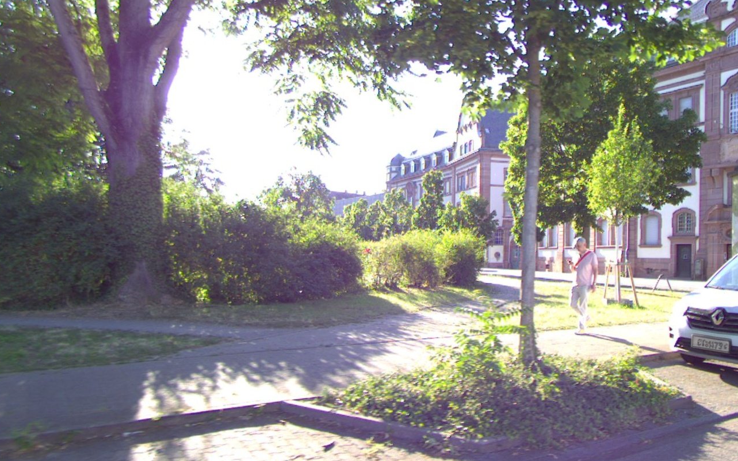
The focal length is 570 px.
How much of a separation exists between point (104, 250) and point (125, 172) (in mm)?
1574

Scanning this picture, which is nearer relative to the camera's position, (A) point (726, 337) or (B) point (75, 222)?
(A) point (726, 337)

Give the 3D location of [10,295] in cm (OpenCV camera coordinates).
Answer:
(-750, 133, 1214)

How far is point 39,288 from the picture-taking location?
11.4m

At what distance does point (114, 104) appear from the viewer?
11784 mm

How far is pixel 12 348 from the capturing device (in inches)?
269

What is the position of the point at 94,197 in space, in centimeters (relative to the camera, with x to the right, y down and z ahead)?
(-559, -64, 1184)

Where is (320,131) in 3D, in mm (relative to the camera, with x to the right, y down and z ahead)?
(-1134, -2214, 13404)

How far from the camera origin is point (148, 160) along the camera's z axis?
12.0 meters

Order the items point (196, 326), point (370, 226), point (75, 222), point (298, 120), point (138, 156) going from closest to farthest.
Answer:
1. point (196, 326)
2. point (75, 222)
3. point (138, 156)
4. point (298, 120)
5. point (370, 226)

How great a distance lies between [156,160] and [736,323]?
10.8m

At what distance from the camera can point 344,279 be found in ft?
52.8

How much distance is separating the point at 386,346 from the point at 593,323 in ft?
16.3

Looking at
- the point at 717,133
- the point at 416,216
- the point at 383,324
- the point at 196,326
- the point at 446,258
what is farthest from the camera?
the point at 416,216

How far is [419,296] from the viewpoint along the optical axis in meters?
14.9

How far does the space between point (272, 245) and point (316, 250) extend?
4.72 ft

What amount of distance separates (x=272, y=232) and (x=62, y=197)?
424 cm

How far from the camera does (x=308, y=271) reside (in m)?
13.8

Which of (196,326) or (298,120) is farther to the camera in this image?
(298,120)

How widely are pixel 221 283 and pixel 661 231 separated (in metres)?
38.8

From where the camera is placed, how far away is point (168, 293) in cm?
1170

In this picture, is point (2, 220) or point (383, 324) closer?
point (383, 324)

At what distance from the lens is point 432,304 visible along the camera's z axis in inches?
526
